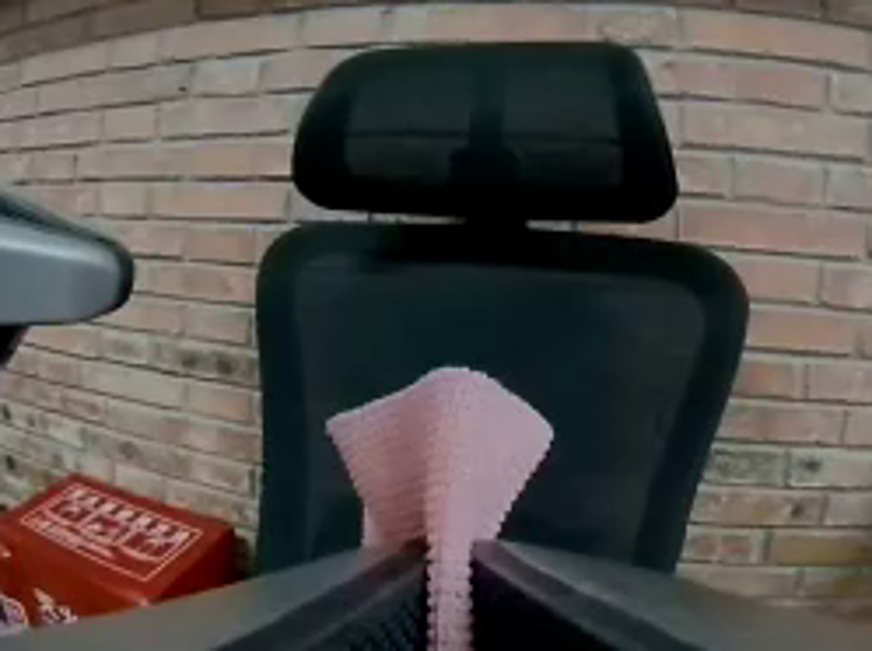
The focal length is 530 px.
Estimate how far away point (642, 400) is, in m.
0.507
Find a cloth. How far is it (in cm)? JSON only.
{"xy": [453, 463], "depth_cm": 10.2}
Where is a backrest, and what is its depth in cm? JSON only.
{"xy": [618, 330], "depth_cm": 52.0}
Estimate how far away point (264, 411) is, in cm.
58.8
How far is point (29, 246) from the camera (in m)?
0.134
